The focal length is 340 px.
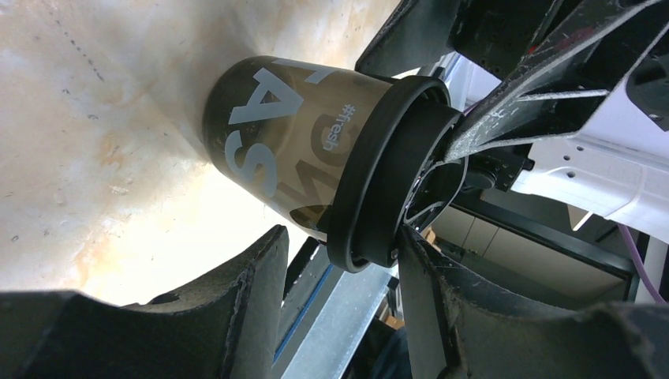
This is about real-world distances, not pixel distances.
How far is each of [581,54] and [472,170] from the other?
265 millimetres

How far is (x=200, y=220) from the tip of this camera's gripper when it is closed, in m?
0.089

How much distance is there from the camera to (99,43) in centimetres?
11.3

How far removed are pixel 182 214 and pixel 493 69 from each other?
188 millimetres

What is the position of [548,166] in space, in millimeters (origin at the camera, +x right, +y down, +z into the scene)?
(228, -25, 369)

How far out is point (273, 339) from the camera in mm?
117

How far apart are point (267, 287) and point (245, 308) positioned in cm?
2.3

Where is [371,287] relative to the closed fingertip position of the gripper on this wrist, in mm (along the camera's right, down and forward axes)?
(61, 174, 523)

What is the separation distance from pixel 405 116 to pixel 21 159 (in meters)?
0.128

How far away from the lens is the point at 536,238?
361.3cm

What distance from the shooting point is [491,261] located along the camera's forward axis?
4.146 m

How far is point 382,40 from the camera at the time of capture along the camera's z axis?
0.158 meters

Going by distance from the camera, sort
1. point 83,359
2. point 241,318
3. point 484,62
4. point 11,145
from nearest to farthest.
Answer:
point 83,359, point 241,318, point 11,145, point 484,62

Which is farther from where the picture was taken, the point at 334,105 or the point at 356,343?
the point at 356,343

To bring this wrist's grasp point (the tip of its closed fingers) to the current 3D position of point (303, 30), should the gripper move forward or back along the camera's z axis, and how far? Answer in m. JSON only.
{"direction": "forward", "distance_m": 0.051}

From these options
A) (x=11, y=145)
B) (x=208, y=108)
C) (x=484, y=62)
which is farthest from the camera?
(x=484, y=62)

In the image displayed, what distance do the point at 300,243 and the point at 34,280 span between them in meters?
0.213

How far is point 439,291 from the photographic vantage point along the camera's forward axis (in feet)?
0.267

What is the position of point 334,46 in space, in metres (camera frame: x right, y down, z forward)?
(-0.004, -0.100, 0.236)

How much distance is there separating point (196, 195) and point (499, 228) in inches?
160.55

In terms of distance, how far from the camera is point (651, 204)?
0.344m

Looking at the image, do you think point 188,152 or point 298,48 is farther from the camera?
point 298,48

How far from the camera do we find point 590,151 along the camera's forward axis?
1.240 ft

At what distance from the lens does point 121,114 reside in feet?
0.423

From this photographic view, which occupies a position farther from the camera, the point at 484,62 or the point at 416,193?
the point at 484,62

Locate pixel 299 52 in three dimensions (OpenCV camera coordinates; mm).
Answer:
(-25, -83, 206)

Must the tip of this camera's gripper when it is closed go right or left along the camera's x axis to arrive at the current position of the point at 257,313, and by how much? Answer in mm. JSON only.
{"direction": "left", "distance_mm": 23}
